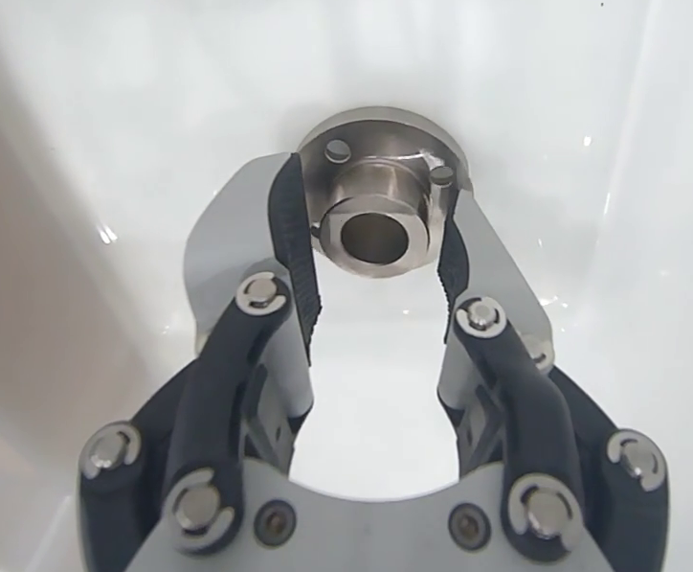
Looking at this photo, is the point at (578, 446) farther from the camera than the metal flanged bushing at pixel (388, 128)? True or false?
False
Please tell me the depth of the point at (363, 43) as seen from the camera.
4.7 inches
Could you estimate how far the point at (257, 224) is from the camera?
4.0 inches
